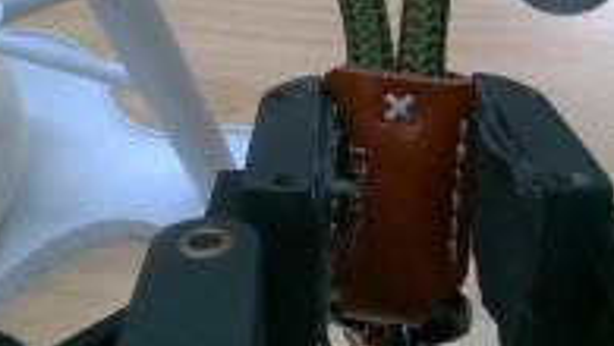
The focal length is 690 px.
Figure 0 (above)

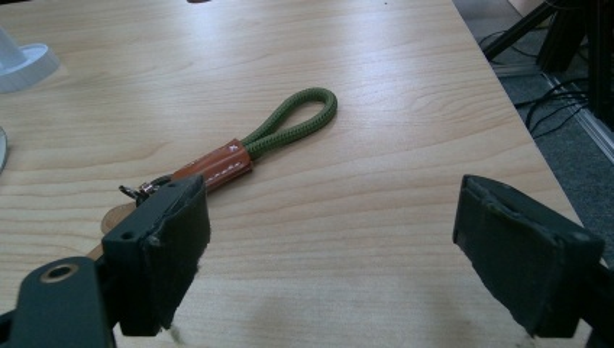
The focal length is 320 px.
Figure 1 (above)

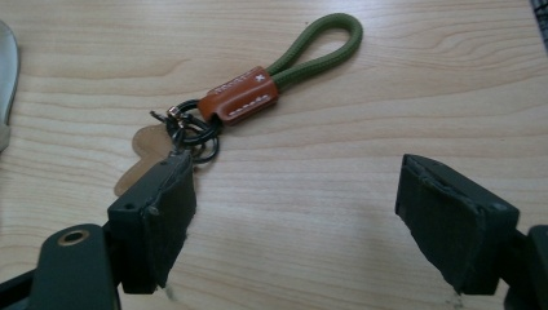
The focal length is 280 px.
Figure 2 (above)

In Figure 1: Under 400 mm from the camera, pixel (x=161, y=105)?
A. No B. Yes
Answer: B. Yes
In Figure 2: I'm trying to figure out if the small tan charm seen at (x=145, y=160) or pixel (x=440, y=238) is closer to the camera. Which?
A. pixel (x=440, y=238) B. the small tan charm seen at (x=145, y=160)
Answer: A. pixel (x=440, y=238)
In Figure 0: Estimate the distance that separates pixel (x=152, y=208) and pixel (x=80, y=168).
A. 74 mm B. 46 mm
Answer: B. 46 mm
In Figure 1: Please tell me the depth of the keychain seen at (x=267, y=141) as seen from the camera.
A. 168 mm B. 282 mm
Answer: A. 168 mm
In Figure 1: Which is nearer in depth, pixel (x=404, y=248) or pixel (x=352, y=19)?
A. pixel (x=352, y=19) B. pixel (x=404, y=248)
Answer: B. pixel (x=404, y=248)
